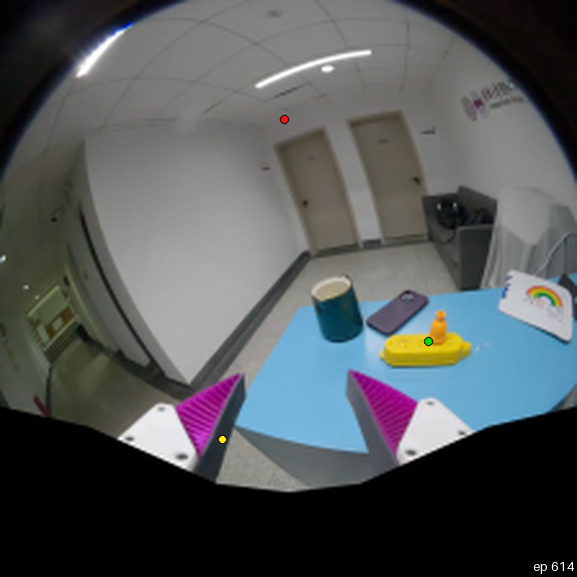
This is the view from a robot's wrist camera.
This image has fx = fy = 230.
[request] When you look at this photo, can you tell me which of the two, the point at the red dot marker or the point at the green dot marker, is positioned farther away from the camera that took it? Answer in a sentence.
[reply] Comparing the point at the green dot marker and the point at the red dot marker, the more distant object is the point at the red dot marker.
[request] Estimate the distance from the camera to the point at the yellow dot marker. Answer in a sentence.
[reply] The point at the yellow dot marker lies at roughly 9.1 cm from the camera.
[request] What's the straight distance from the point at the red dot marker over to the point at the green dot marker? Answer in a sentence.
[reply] The vector from the point at the red dot marker to the point at the green dot marker has a length of 391.8 cm.
